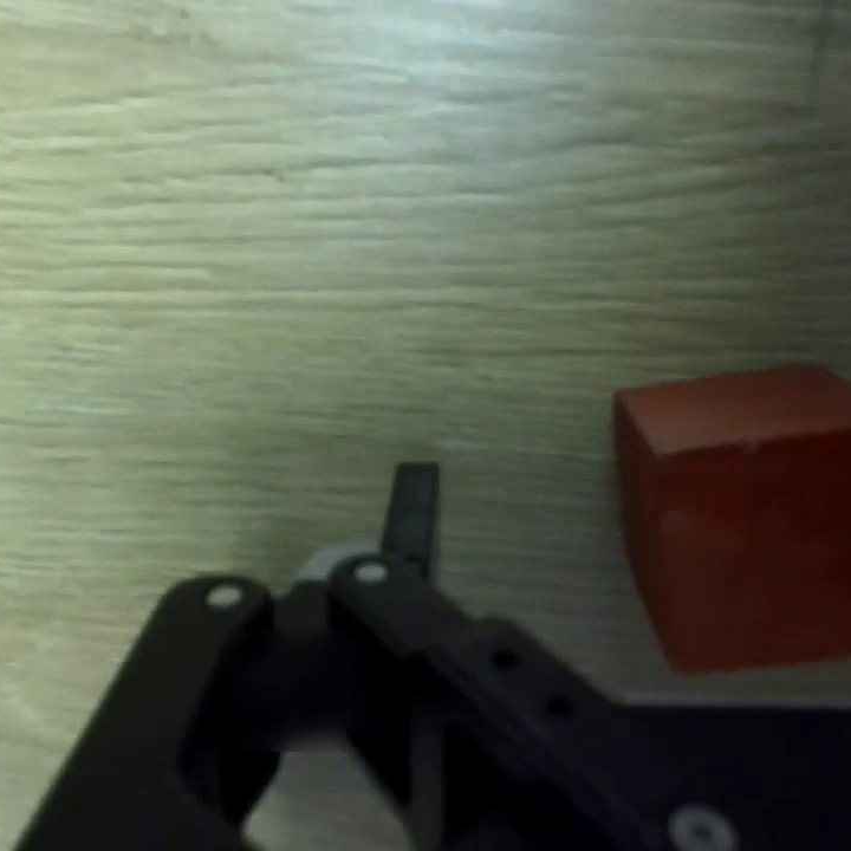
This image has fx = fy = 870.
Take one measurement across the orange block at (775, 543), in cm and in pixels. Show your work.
Actual span ≈ 5.4 cm
Edge pixels: (754, 371), (790, 665)
Apparent span = sqrt((790 - 754)^2 + (665 - 371)^2) = 296 px
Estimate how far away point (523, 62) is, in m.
0.158
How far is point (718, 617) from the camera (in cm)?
14.1
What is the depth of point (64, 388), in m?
0.175
